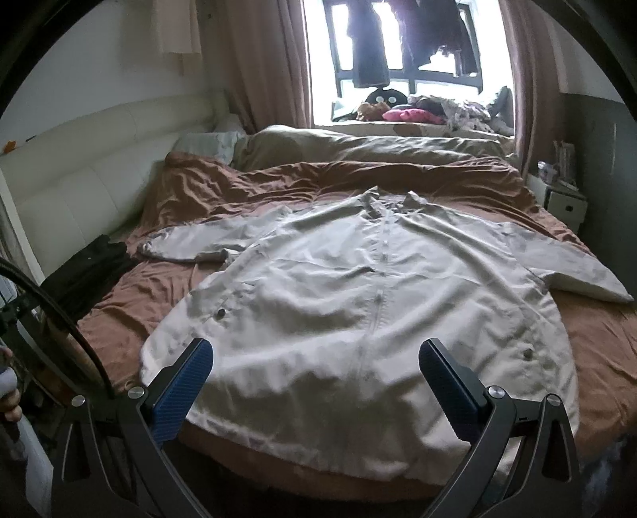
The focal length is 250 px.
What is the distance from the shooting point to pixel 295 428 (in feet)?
0.725

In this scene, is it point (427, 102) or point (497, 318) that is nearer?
point (497, 318)

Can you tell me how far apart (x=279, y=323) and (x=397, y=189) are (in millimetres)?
694

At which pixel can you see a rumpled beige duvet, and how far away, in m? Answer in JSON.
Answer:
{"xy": [358, 148], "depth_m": 1.047}

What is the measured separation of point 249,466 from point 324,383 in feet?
0.443

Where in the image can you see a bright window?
(402,52)

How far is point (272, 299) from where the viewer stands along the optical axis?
0.403m

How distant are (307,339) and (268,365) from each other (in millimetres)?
74

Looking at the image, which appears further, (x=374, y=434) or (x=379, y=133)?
(x=379, y=133)

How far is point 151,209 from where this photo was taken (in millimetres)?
940

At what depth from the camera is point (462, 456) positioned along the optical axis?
15.0 cm

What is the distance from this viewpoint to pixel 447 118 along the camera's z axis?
1326mm

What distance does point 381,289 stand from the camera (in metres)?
0.397

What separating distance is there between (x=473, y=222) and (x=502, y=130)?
1703mm

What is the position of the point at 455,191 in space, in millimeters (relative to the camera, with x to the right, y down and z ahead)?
(478, -279, 731)

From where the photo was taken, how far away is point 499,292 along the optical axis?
33.8cm

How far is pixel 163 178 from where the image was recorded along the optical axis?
101.7 centimetres

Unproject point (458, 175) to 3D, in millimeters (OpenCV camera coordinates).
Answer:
(506, -346, 732)

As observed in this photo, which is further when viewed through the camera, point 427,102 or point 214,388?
point 427,102

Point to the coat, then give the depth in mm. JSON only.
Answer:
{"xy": [358, 303], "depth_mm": 374}
